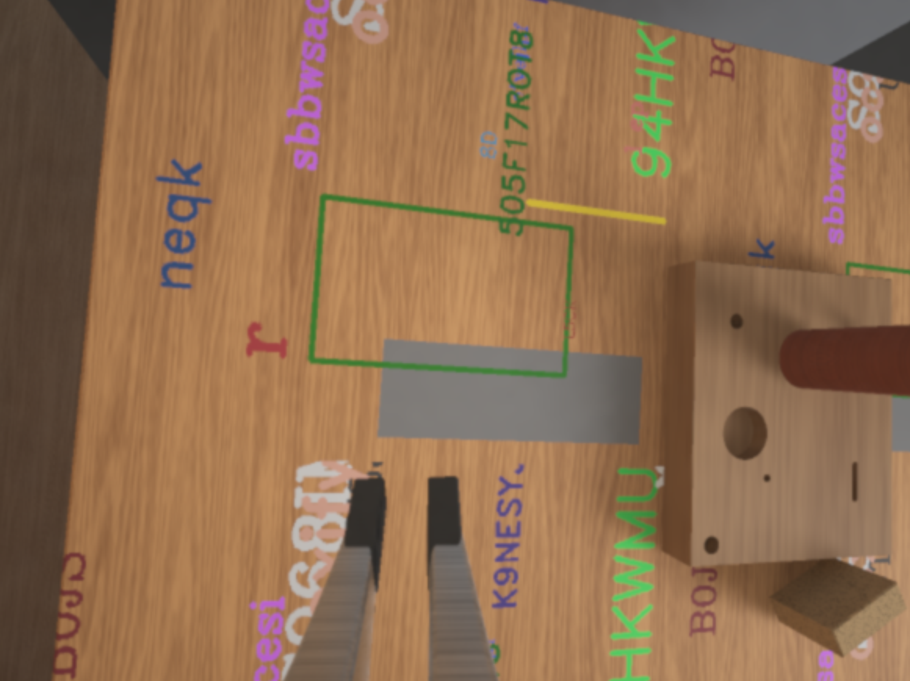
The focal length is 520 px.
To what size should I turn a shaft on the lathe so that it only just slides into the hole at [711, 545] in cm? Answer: 1.0 centimetres
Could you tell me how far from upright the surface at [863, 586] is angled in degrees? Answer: 0°
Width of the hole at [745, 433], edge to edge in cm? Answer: 3.1 centimetres
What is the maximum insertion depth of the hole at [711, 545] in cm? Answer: 0.8 centimetres
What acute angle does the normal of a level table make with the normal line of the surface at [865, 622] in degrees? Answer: 0°
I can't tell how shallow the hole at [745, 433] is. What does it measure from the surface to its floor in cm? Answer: 1.0 centimetres
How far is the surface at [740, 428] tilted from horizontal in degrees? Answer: 0°
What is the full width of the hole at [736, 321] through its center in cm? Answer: 0.9 centimetres
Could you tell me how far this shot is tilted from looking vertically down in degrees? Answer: 16°
